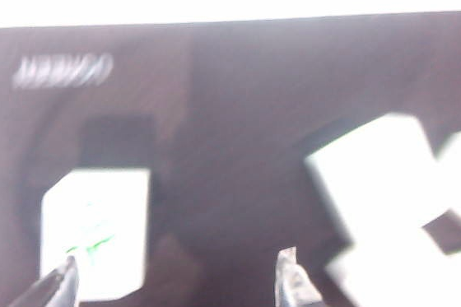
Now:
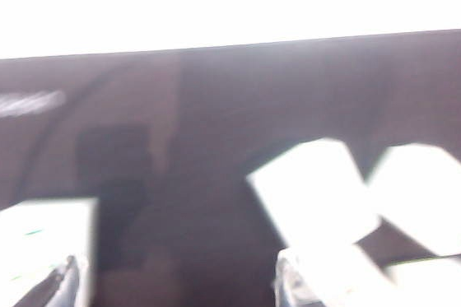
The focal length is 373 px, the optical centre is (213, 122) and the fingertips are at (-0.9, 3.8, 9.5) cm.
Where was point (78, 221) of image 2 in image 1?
[138, 193]
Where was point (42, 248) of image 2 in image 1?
[104, 220]
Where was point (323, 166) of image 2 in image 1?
[397, 145]
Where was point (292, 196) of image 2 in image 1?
[360, 179]
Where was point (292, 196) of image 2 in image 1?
[360, 179]
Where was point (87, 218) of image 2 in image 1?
[146, 190]
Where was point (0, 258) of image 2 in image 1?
[65, 226]
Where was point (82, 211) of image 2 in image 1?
[141, 182]
